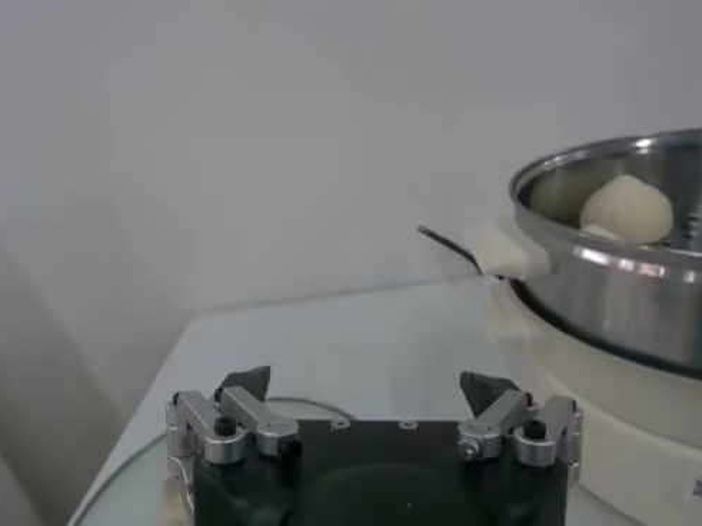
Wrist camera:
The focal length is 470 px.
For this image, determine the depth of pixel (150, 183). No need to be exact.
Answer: 66 cm.
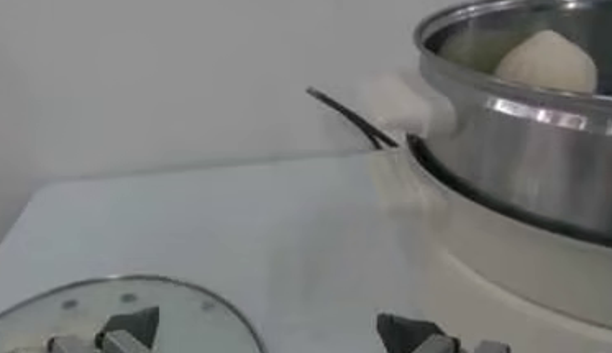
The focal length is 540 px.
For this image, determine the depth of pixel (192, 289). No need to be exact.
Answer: 50 cm.
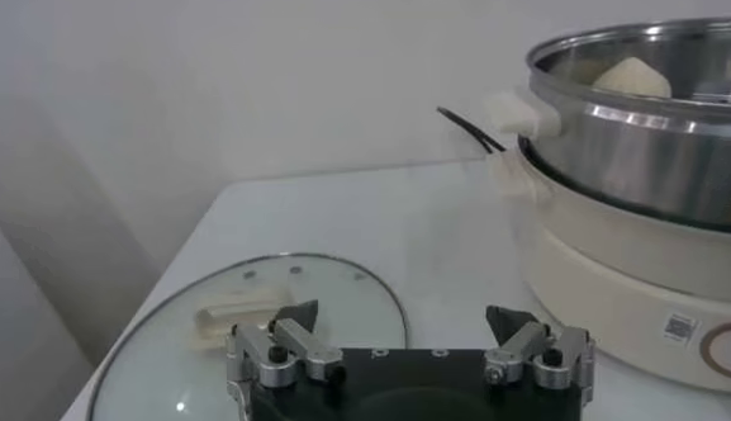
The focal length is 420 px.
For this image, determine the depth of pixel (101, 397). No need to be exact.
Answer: 37 cm.
